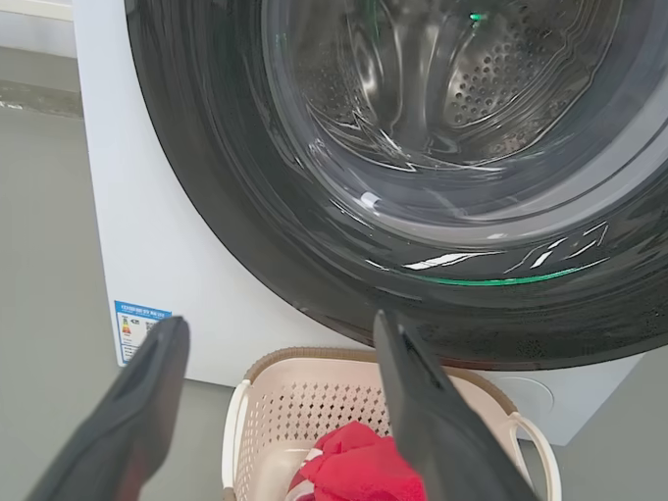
<question>Which sits further from the lens, the spot at 159,67 or the spot at 393,212?</question>
<answer>Comparing the spot at 393,212 with the spot at 159,67, the object at greater depth is the spot at 393,212.</answer>
<question>Which is the more distant of the spot at 652,20 and the spot at 539,249?</question>
<answer>Of the spot at 652,20 and the spot at 539,249, the one sitting further away is the spot at 539,249.</answer>
<question>What's the camera depth reading for the spot at 224,211?</question>
<answer>Measured from the camera, the spot at 224,211 is 374mm away.</answer>
<question>How far does the camera sit from the spot at 373,257?</question>
<answer>From the lens, the spot at 373,257 is about 398mm away.</answer>
<question>Find the depth of the spot at 570,74.</question>
<answer>The z-distance from the camera to the spot at 570,74 is 357mm.</answer>
